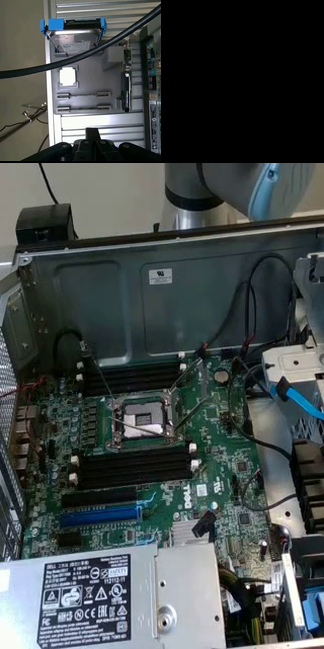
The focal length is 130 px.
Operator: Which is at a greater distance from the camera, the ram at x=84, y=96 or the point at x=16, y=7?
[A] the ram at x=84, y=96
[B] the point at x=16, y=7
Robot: [B] the point at x=16, y=7
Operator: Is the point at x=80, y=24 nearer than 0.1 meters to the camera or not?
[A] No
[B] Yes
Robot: [A] No
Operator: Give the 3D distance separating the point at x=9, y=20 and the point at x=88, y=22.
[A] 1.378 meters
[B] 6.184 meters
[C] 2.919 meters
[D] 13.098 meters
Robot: [A] 1.378 meters
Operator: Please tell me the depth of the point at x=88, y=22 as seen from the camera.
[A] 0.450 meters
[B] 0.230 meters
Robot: [B] 0.230 meters
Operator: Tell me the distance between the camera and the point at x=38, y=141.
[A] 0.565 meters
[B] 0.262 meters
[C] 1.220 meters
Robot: [C] 1.220 meters
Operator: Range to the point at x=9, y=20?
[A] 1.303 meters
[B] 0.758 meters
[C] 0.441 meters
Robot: [A] 1.303 meters
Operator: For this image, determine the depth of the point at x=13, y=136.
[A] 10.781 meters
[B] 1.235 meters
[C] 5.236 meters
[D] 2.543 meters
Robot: [B] 1.235 meters
